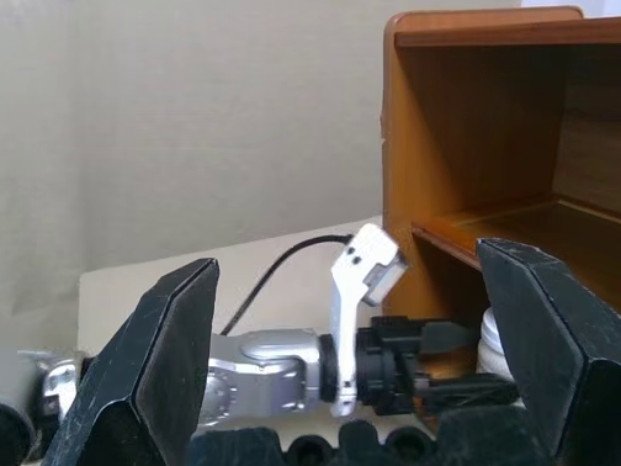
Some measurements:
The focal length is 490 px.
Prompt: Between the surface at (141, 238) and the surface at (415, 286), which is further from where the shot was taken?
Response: the surface at (141, 238)

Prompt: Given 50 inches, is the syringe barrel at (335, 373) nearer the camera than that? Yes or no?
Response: I can't spot any syringe barrel.

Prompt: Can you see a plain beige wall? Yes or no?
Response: yes

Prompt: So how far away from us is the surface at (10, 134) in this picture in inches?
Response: about 25.7 inches

